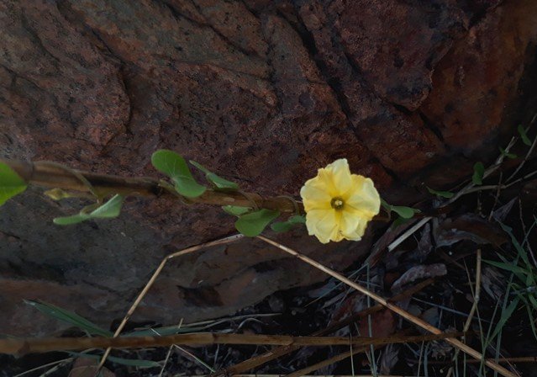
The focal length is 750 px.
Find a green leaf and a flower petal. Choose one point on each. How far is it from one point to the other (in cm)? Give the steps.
Green leaf: pixel (119, 360), depth ≈ 39.2 cm
Flower petal: pixel (339, 177), depth ≈ 30.7 cm
Gap in the image plane ≈ 14.3 cm
Depth gap = 39.2 − 30.7 = 8.5 cm
Distance = √(gap in the image plane² + depth gap²) = √(14.3² + 8.5²) = 16.6 cm
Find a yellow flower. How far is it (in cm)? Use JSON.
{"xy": [339, 203], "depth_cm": 31.2}
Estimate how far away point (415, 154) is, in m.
0.394
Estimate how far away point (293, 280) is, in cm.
46.5
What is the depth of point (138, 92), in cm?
35.4
